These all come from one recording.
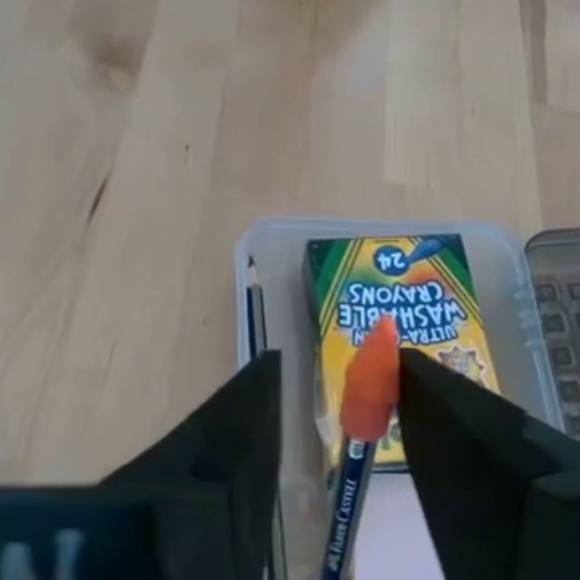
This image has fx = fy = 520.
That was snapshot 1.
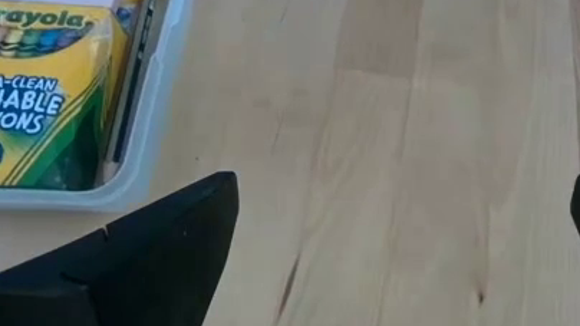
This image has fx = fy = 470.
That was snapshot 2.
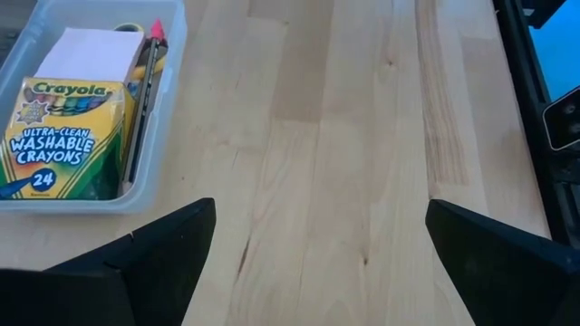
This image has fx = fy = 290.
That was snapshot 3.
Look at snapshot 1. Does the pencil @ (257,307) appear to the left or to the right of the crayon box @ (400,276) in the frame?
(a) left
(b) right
(a) left

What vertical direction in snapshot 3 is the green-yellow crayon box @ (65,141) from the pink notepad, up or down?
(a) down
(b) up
(a) down

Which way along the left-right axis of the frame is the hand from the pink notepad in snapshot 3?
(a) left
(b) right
(b) right

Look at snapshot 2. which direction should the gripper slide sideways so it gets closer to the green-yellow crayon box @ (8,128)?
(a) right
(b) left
(b) left

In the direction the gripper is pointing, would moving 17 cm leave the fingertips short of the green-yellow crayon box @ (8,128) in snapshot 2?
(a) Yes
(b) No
(b) No

